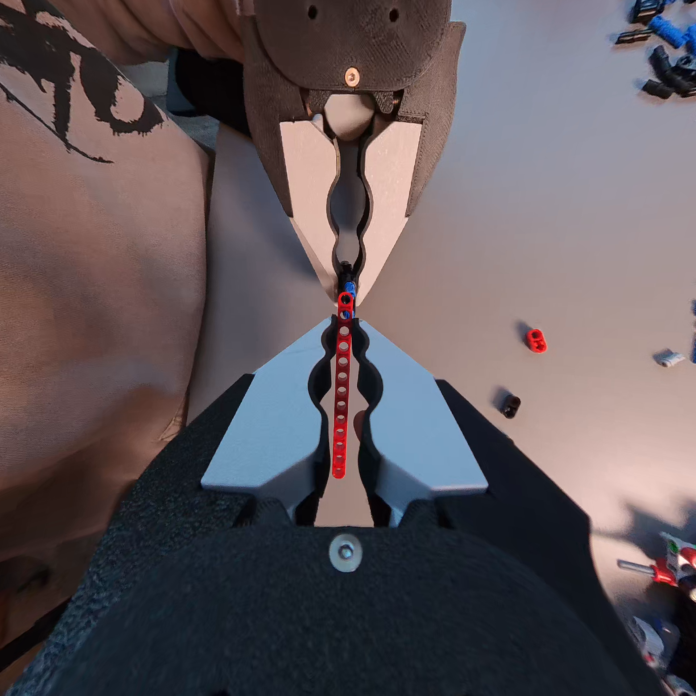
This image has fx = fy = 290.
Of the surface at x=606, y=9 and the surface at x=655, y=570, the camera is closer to the surface at x=655, y=570.
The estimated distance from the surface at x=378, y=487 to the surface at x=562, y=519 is 1.5 inches.
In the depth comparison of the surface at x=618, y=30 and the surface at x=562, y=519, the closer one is the surface at x=562, y=519.
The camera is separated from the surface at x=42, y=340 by 7.2 inches.
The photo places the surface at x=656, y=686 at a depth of 1.6 inches.
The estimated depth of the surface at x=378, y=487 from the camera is 2.9 inches.
